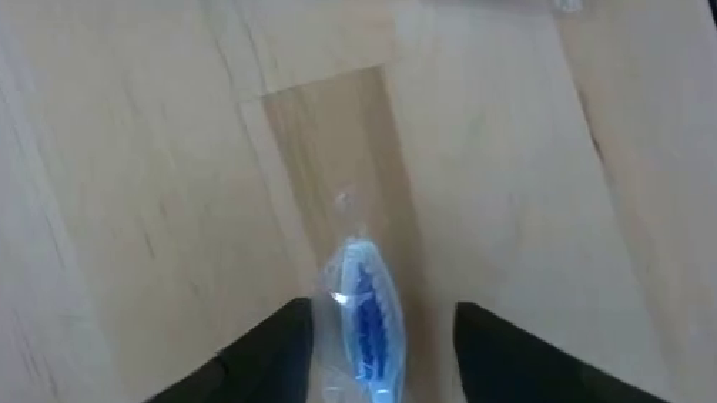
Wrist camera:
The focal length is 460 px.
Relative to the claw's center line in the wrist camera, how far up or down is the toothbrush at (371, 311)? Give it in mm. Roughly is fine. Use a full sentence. Seen from the wrist camera, the toothbrush at (371, 311) sits off the gripper axis vertically, at 6 mm up.
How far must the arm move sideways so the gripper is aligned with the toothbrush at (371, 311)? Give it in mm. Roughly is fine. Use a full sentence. The sideways correction needed to align the end effector with the toothbrush at (371, 311) is 3 mm to the left.
